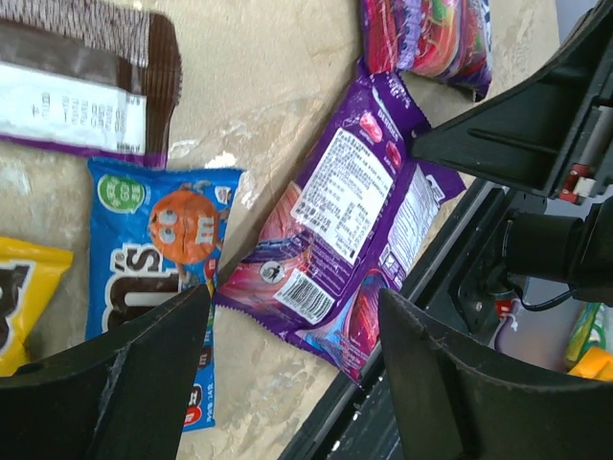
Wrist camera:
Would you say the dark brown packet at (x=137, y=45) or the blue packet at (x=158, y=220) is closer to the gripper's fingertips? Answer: the blue packet
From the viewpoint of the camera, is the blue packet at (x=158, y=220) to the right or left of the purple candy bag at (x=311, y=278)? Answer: left
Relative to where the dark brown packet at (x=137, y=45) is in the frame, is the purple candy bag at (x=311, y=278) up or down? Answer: down
